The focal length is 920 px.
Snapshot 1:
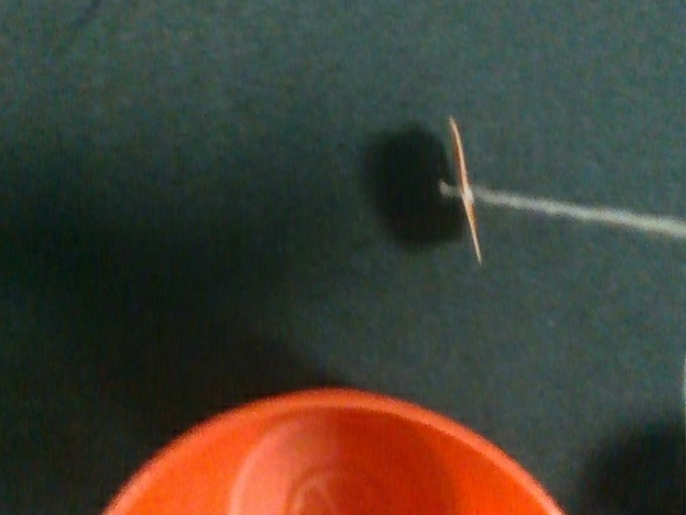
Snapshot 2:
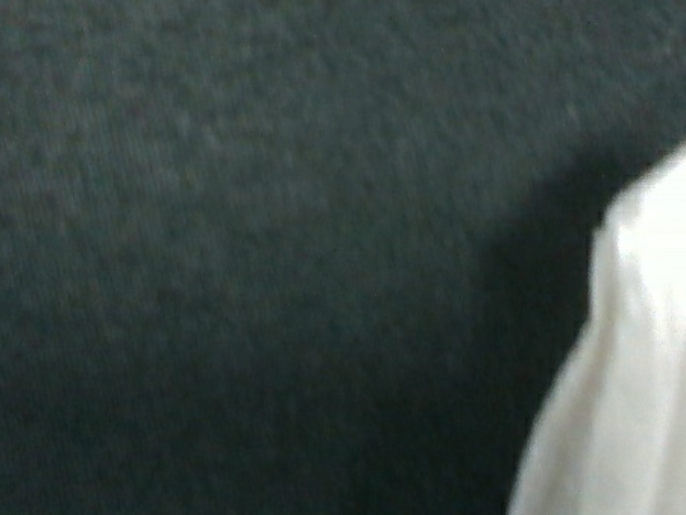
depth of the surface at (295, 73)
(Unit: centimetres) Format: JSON {"estimate_cm": 8.4}
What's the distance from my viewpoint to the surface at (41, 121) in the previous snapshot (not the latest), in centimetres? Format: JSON {"estimate_cm": 21.3}
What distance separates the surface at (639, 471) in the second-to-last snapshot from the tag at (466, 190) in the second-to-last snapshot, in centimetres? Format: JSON {"estimate_cm": 7.5}
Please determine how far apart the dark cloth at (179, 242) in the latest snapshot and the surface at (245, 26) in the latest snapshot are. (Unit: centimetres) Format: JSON {"estimate_cm": 2.0}
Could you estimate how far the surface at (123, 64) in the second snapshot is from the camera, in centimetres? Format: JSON {"estimate_cm": 8.4}
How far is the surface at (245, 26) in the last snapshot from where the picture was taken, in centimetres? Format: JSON {"estimate_cm": 8.4}
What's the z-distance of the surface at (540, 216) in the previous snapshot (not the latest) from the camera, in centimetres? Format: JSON {"estimate_cm": 21.2}
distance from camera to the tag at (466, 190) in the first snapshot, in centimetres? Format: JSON {"estimate_cm": 21.2}
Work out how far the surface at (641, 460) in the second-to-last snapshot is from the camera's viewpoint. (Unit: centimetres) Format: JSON {"estimate_cm": 21.1}
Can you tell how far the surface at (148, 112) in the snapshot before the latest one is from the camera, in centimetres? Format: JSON {"estimate_cm": 21.3}
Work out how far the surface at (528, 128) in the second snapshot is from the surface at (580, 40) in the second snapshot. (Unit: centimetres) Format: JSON {"estimate_cm": 0.9}
